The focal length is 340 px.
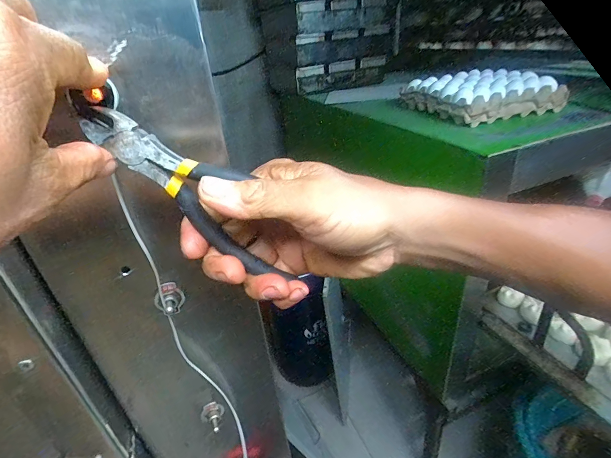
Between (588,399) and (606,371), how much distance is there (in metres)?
0.071

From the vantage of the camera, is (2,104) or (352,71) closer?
(2,104)

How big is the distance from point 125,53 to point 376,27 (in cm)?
131.9

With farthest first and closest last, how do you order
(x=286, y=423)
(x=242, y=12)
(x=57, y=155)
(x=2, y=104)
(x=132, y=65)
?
(x=242, y=12), (x=286, y=423), (x=132, y=65), (x=57, y=155), (x=2, y=104)

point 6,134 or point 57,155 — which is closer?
point 6,134

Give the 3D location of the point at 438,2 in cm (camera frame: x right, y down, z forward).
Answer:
(44.9, -76.9, 115.1)

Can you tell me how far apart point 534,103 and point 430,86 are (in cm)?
22.8

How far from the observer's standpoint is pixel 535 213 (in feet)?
0.782

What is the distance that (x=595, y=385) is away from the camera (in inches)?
27.15

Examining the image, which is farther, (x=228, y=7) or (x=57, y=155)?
(x=228, y=7)

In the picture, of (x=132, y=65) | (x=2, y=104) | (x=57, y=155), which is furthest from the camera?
(x=132, y=65)

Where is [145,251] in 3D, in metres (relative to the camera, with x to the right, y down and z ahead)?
(-0.107, 0.015, 0.228)

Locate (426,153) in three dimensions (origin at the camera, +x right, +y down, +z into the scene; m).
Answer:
(0.287, -0.179, 0.808)

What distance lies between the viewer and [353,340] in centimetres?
132.9

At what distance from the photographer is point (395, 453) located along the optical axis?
126.2 centimetres

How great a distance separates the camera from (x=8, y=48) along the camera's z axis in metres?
0.094

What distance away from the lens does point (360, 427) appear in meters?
1.329

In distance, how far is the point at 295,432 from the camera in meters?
1.171

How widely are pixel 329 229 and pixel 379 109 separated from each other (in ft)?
3.205

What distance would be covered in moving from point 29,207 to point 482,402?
1160mm

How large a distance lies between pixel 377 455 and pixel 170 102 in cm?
146.9

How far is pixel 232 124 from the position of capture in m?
1.800

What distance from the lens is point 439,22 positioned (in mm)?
1179
